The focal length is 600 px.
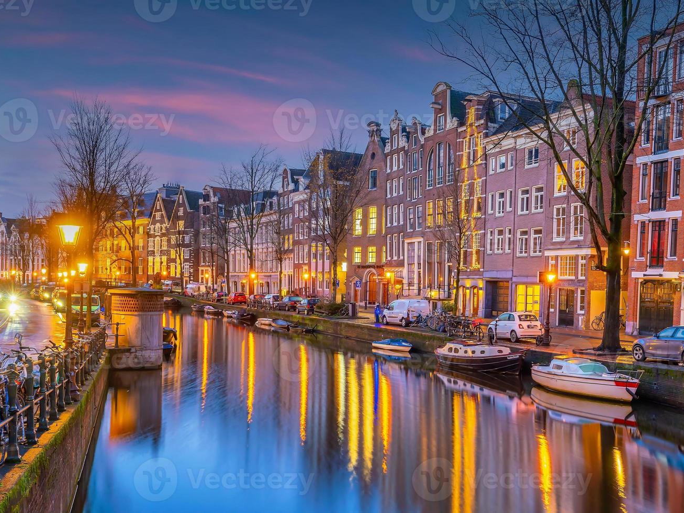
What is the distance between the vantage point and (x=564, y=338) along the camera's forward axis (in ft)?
112

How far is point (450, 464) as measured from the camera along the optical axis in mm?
16558

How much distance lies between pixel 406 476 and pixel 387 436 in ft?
12.6

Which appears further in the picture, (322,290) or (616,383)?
(322,290)

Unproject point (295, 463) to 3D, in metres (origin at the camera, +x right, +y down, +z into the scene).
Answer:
(-1.28, 5.74, 16.71)

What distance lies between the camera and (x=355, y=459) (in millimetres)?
16916

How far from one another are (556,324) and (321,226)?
23.3m

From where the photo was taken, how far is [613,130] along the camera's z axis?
85.0ft

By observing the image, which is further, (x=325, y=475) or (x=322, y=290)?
(x=322, y=290)

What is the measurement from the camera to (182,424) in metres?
20.4

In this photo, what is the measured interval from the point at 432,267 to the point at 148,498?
1720 inches

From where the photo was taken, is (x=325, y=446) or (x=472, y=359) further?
(x=472, y=359)

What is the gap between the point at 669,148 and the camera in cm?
3309

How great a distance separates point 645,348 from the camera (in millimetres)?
24483

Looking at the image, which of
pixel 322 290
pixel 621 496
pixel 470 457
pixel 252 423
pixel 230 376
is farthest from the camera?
pixel 322 290

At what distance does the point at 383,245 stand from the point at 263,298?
569 inches

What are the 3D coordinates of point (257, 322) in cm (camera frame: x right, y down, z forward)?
(-774, 603, 5527)

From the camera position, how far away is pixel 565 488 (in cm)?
1472

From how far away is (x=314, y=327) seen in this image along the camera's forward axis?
163 feet

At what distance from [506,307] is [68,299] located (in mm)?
36129

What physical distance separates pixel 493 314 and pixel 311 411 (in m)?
29.5

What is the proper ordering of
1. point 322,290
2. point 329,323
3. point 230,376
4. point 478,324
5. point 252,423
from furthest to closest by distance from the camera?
1. point 322,290
2. point 329,323
3. point 478,324
4. point 230,376
5. point 252,423

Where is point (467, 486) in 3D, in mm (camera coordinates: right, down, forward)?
(3079, 5643, 14865)
